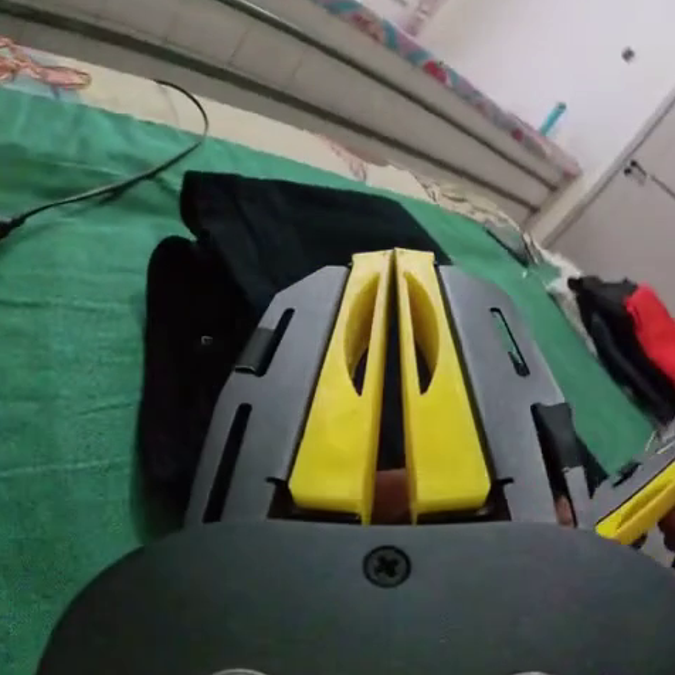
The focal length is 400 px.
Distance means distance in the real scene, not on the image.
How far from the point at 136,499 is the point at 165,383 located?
10.1cm

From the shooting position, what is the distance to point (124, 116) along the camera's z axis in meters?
0.521

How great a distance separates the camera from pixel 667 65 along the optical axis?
1884mm

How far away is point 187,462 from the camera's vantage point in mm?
298

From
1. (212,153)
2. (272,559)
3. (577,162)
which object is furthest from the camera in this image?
(577,162)

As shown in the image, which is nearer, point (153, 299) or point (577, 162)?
point (153, 299)

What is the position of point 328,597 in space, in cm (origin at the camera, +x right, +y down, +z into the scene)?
(-0.2, 3.7, 5.1)

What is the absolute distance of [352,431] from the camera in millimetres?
77

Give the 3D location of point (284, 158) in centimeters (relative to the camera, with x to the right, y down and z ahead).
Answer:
(-11.0, -33.8, 71.4)

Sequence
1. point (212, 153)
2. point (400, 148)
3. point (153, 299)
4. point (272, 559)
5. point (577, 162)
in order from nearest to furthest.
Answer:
point (272, 559)
point (153, 299)
point (212, 153)
point (400, 148)
point (577, 162)

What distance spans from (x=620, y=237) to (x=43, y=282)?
3.251 m

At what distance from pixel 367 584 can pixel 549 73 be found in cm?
389.7

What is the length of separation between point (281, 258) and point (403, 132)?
164.3cm

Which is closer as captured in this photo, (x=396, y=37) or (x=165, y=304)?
(x=165, y=304)

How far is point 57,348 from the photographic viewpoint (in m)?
0.296

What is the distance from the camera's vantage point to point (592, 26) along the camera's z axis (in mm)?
2243

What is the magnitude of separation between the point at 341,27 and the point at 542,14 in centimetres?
290.3

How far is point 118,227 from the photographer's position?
41.8cm

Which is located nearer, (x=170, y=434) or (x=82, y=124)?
(x=170, y=434)

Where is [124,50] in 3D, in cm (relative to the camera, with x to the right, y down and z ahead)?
(-74.9, -88.5, 100.0)

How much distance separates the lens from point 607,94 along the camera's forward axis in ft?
7.556

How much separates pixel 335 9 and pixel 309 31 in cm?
12.8

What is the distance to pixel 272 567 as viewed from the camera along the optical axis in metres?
0.054
